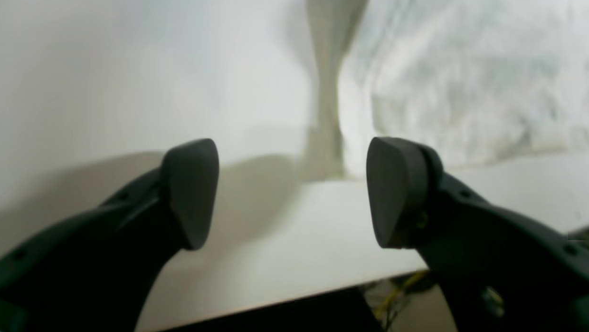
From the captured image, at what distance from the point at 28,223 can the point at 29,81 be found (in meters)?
0.073

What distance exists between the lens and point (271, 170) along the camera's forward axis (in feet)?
0.459

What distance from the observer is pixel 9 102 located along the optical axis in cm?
12.9

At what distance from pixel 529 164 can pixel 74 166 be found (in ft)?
0.872

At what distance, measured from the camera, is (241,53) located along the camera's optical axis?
13.3 centimetres

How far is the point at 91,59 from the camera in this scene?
13.0cm

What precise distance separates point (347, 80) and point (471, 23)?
8.0cm

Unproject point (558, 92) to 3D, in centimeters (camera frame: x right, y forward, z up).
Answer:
(15.8, 14.9, 4.4)

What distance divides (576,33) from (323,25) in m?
0.152

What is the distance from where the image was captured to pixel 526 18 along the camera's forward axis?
0.472 feet

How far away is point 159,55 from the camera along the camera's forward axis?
5.20 inches

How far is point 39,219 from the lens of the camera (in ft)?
0.446

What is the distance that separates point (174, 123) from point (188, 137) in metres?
0.010

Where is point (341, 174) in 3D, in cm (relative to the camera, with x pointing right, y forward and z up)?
(2.6, 14.0, -0.5)

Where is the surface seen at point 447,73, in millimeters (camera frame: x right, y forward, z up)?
(87, 145, 53)

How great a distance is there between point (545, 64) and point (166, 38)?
0.212m

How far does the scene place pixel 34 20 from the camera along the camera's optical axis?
0.127 metres

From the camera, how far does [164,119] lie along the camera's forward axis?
0.136m
